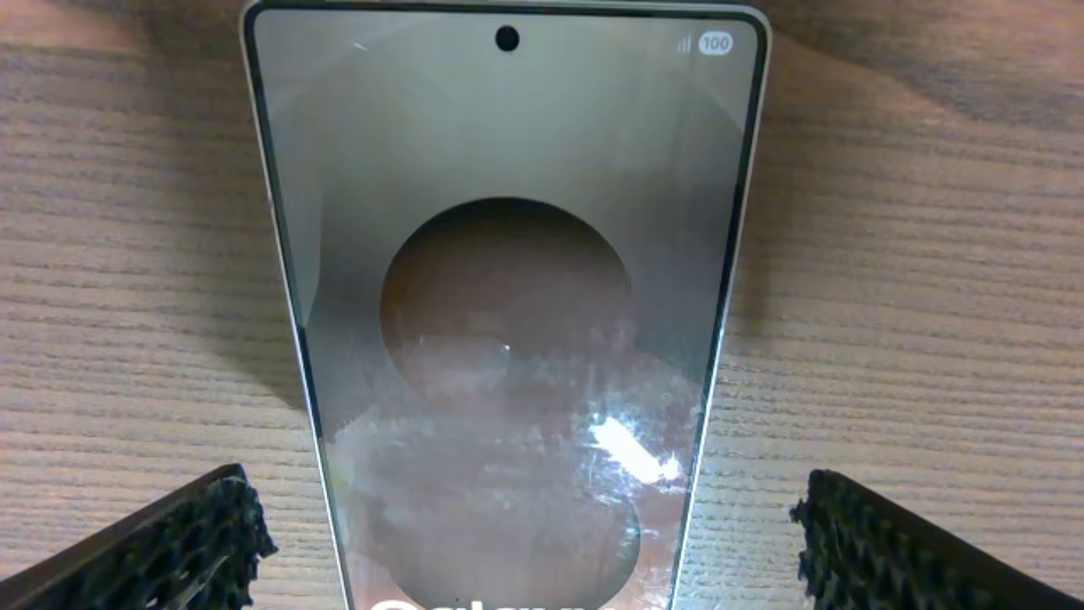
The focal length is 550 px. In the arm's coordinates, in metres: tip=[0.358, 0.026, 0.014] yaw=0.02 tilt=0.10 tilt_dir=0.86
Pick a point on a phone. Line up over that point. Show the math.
Phone: at (507, 322)
Where the gripper would land: (536, 443)
Gap right in the image ~ -0.005 m
Gap up in the image ~ 0.027 m
Image right, in the arm's axes = (cos(yaw), sin(yaw)) = (cos(0.02), sin(0.02)) = (1.000, 0.020)
Image up, in the arm's axes = (-sin(yaw), cos(yaw)) = (-0.020, 1.000)
Move = gap right * image right + gap up * image up = -0.005 * (1.000, 0.020) + 0.027 * (-0.020, 1.000) = (-0.006, 0.027) m
New position = tip + move = (0.358, 0.026) + (-0.006, 0.027) = (0.352, 0.053) m
Distance to move = sqrt((-0.006)**2 + 0.027**2) = 0.028 m
Lined up already (within 0.02 m)? 0.028 >= 0.02, so no
